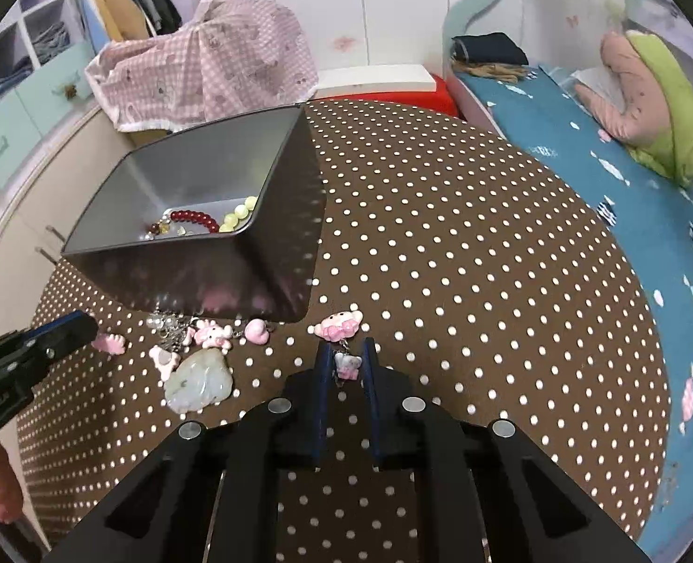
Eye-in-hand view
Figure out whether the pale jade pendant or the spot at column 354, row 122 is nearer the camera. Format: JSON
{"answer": "pale jade pendant"}

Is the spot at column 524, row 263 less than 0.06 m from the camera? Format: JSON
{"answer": false}

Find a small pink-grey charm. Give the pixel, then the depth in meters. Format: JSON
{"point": [347, 366], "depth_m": 0.127}

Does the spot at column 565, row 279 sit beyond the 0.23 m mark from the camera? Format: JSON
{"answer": false}

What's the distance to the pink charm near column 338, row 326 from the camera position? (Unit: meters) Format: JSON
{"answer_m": 0.134}

